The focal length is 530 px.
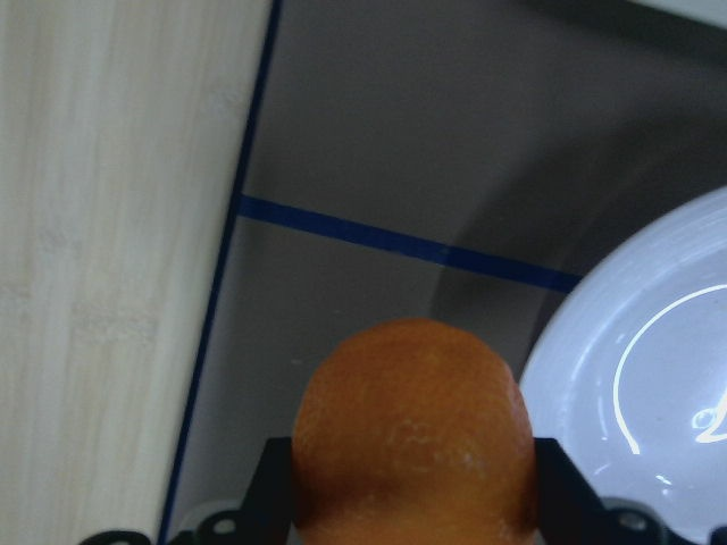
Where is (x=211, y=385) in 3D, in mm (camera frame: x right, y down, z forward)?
(-77, 56, 258)

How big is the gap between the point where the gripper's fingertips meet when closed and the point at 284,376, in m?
0.110

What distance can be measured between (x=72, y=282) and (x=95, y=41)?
0.103 metres

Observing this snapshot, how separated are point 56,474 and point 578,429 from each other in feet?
0.869

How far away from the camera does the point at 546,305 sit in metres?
0.244

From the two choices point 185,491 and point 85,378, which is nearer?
point 85,378

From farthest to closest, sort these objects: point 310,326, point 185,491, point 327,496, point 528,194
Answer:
point 185,491 → point 310,326 → point 528,194 → point 327,496

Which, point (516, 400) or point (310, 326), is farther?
point (310, 326)

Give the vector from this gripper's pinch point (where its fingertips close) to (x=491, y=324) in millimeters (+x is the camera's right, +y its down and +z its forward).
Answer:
(46, -34, 87)

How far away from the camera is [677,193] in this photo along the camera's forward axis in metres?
0.227

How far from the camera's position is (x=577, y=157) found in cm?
22.2

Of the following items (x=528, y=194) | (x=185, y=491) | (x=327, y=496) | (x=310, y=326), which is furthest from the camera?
(x=185, y=491)

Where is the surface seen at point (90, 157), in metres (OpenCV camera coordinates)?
(-0.116, -0.048, 0.218)

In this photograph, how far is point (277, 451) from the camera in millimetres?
143

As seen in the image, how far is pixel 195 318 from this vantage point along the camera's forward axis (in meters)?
0.246

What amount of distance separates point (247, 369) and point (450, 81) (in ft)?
0.528

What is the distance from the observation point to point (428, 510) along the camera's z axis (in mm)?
122

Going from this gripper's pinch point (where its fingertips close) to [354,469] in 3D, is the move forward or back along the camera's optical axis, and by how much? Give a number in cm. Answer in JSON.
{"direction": "back", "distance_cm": 3.2}

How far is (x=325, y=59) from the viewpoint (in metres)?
0.210

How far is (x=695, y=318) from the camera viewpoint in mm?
238

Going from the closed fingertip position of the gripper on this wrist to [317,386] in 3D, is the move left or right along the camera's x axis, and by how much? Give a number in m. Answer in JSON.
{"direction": "left", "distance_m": 0.027}

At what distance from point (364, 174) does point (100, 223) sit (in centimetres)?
11.6

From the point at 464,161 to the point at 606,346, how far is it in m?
0.107

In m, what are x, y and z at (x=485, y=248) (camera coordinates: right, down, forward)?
(0.052, -0.011, 0.235)

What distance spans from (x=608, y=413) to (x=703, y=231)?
0.327 ft

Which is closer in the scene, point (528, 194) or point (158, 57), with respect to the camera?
point (158, 57)

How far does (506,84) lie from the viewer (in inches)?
8.40
